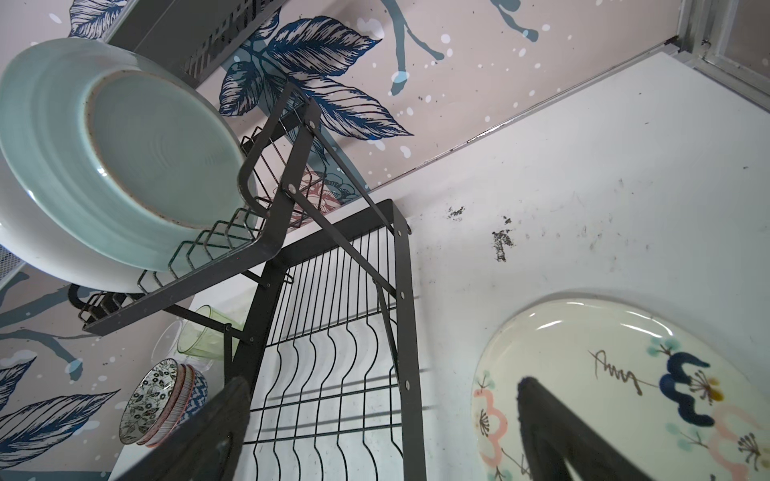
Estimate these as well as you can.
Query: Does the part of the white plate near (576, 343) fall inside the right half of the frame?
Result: Yes.
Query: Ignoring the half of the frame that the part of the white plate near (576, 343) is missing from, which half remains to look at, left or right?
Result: Right.
